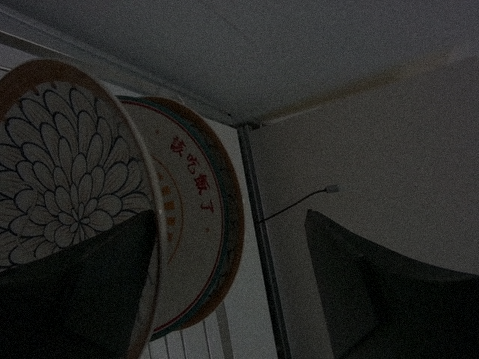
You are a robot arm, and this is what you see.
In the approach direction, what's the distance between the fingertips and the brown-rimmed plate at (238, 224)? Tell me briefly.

Approx. 3.0 centimetres.

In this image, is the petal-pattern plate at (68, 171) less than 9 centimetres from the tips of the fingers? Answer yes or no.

No

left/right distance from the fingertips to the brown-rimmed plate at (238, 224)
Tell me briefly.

Best guess: 0.4 centimetres right.

